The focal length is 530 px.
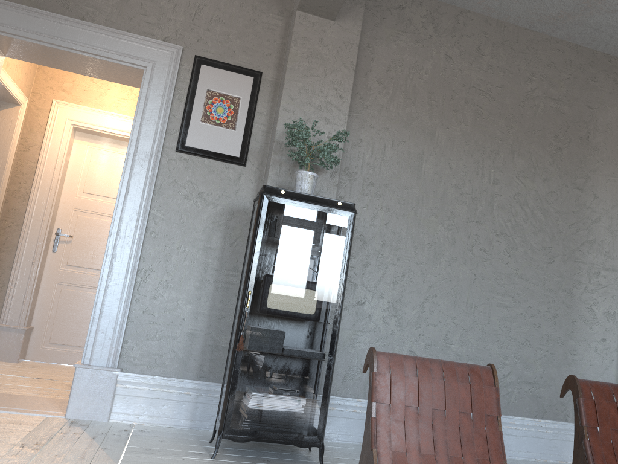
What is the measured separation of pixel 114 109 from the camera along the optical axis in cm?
514

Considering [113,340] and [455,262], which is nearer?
[113,340]

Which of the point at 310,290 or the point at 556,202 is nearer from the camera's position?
the point at 310,290

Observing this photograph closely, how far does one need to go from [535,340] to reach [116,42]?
11.8 ft

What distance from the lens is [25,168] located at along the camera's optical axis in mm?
4874

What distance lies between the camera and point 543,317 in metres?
4.06

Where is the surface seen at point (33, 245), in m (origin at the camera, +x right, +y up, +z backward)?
(-2.69, -0.12, -4.81)

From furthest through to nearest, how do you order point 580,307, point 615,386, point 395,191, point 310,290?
point 580,307
point 395,191
point 310,290
point 615,386

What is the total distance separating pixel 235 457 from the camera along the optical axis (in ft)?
9.25

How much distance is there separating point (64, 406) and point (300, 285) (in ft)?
5.62

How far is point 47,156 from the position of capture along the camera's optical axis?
4927mm

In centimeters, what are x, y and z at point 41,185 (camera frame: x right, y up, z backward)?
(-265, 42, -489)

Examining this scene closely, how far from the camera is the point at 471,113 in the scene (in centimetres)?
409

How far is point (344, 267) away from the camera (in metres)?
3.04

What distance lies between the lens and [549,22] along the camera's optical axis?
4.19 metres

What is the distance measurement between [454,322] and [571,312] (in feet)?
3.27

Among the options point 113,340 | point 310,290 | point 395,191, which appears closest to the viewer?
point 310,290

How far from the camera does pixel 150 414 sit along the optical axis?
3.25 metres

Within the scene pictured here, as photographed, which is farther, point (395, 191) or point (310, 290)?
point (395, 191)

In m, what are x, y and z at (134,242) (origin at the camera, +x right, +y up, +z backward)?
(-1.23, -0.07, -3.33)

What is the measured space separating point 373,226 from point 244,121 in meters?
1.14

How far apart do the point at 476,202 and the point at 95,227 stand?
11.6ft

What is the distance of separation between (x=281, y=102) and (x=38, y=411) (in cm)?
237
